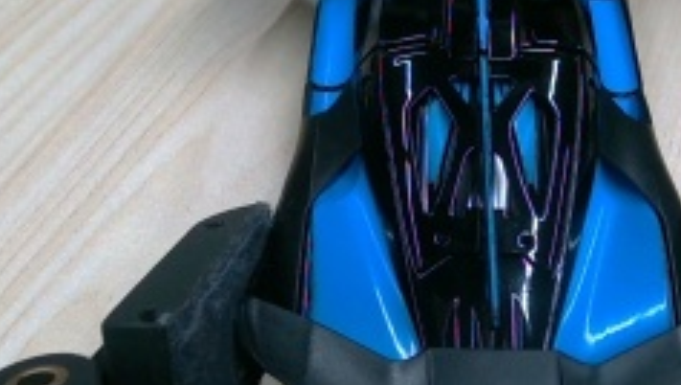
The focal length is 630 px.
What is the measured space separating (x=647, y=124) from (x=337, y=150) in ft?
0.157

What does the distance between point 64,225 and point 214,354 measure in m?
0.076

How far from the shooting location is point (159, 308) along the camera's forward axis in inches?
2.61

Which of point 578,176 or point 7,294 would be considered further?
point 7,294

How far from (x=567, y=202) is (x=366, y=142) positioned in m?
0.030

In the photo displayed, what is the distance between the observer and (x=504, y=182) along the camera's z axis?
0.275ft

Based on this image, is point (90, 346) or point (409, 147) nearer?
point (409, 147)

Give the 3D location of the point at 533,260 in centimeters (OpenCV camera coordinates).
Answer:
(2.5, 0.9, 7.9)

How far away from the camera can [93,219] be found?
0.135 meters

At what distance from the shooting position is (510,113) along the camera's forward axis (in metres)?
0.088

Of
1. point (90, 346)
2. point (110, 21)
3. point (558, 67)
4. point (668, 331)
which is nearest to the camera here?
point (668, 331)

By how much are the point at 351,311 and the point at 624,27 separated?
69 millimetres

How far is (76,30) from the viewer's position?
16.5 centimetres

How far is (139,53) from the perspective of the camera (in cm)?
15.9

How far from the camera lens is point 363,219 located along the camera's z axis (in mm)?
87

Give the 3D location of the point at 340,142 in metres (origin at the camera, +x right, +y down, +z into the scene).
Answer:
(0.000, -0.007, 0.094)

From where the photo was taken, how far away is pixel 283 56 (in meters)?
0.154

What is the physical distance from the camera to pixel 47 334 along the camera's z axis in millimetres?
124

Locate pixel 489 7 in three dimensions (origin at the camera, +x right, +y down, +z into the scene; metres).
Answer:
(0.023, -0.029, 0.096)

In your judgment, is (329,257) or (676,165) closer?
(329,257)

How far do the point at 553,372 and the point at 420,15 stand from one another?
5.8cm

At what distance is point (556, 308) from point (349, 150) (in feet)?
0.122

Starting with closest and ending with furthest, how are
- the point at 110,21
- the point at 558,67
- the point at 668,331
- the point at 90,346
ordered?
the point at 668,331
the point at 558,67
the point at 90,346
the point at 110,21
